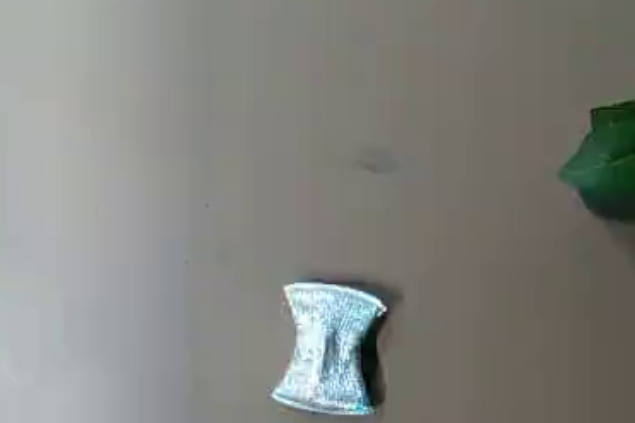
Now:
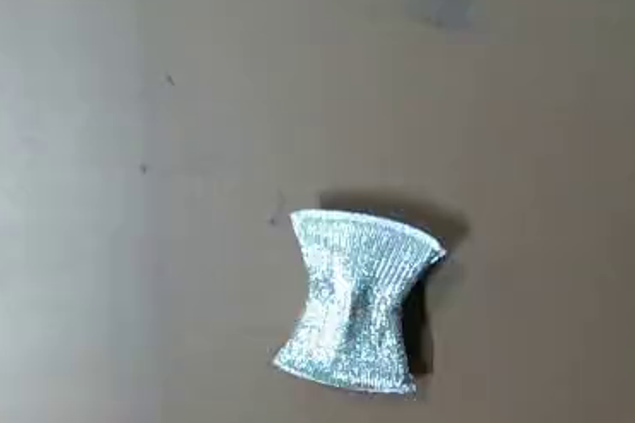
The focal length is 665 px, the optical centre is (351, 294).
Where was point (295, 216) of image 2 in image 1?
[286, 288]
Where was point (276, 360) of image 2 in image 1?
[274, 393]
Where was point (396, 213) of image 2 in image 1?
[353, 284]
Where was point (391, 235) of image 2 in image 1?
[349, 298]
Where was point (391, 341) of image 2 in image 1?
[354, 374]
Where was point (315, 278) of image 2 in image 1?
[300, 329]
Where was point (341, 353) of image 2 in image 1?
[319, 384]
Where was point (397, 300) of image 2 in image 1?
[357, 344]
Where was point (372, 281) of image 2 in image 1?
[338, 328]
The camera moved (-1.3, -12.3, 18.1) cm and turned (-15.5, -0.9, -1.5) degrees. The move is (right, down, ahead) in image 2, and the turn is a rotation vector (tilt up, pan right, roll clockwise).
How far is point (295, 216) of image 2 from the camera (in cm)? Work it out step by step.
Match in image 1: (286, 288)
Lens distortion: small
Corrected for the turn = (286, 288) rotated by (15.5, 0.9, 1.5) degrees = (297, 102)
Parallax in y = 102 - 216 = -114 px
Pixels from centre = 102 - 294 = -192 px
Depth = (focal length × move down - pixels from centre × move ahead) / parallax = (665 × (-12.3) - (-192) × 18.1) / (-114) = (-8179.5 - (-3475.2)) / (-114) = -4704.3 / (-114) = 41.3 cm
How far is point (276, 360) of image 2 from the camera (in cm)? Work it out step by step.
Match in image 1: (274, 393)
Lens distortion: small
Corrected for the turn = (274, 393) rotated by (15.5, 0.9, 1.5) degrees = (285, 210)
Parallax in y = 210 - 360 = -150 px
Pixels from centre = 210 - 294 = -84 px
Depth = (focal length × move down - pixels from centre × move ahead) / parallax = (665 × (-12.3) - (-84) × 18.1) / (-150) = (-8179.5 - (-1520.4)) / (-150) = -6659.1 / (-150) = 44.4 cm
